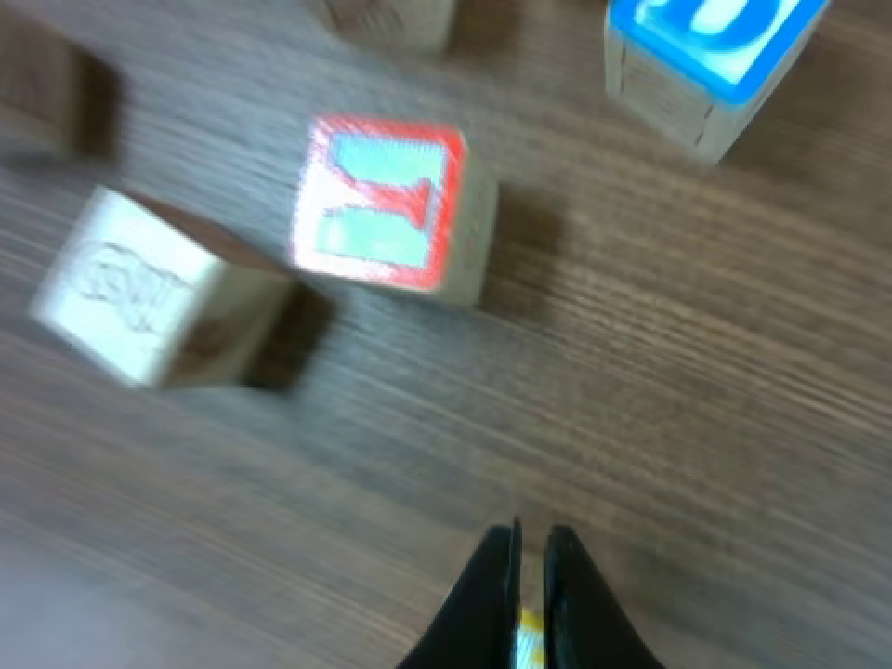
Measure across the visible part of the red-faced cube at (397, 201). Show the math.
Actual span: about 3.0 cm
Edges: (380, 286), (414, 122)
Span in pixels = sqrt((414 - 380)^2 + (286 - 122)^2) = 167 px
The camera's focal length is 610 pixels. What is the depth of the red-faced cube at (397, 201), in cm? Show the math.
Distance from the camera = focal length * actual span / span in pixels = 610 * 3.0 / 167 = 11.0 cm
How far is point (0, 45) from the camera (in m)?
0.136
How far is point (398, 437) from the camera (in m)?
0.138
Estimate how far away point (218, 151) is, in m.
0.148
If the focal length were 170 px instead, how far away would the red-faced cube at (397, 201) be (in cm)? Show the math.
Distance from the camera = focal length * actual span / span in pixels = 170 * 3.0 / 167 = 3.1 cm
